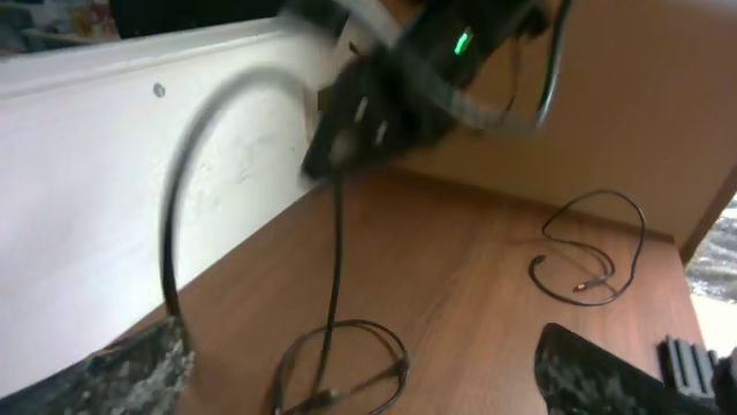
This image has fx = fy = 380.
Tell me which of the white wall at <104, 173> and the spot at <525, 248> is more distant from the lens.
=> spot at <525, 248>
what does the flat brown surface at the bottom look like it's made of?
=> Wood or wood laminate
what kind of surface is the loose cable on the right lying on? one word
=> Tabletop
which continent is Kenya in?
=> Kenya is in Africa.
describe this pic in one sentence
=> A blurry wrist-camera view of black cables lying on a brown wood-look surface, with a dark device showing a green light overhead and a white panel on the left.
